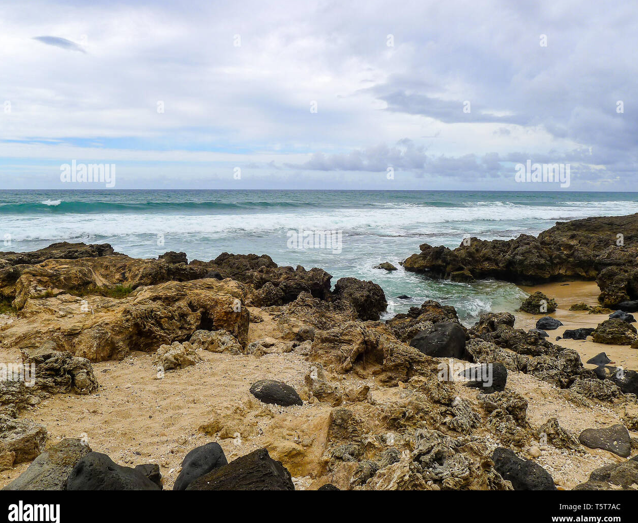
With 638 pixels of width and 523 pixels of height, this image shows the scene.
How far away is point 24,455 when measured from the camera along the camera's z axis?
3478 mm

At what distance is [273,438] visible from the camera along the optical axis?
159 inches

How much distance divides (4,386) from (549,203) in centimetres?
8755

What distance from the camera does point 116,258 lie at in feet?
35.4

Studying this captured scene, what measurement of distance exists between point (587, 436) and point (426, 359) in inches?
82.3

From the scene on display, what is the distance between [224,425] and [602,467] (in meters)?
3.55

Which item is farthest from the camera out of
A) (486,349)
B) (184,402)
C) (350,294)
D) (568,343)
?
(350,294)

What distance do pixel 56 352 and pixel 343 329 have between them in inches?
156

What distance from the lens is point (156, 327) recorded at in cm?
667

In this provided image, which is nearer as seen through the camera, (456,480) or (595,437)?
(456,480)

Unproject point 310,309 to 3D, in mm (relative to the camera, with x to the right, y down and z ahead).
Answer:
(-210, 1107, 9584)

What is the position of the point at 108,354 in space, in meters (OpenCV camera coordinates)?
(-3.10, 1.37, 6.06)

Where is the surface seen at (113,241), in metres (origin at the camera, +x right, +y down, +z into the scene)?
(-12.59, -1.19, 25.18)

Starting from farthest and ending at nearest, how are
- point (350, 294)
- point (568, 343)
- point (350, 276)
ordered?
1. point (350, 276)
2. point (350, 294)
3. point (568, 343)

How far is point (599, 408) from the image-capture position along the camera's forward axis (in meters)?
5.35

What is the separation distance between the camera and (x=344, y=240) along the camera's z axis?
1065 inches

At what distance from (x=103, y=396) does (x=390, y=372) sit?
12.3 ft

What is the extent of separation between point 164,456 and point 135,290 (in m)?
5.59

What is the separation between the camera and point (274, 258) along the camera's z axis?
20.4 metres

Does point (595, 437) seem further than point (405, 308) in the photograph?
No

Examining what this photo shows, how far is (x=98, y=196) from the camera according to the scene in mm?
64434

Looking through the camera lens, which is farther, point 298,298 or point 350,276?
point 350,276

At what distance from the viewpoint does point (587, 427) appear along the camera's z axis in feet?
15.8
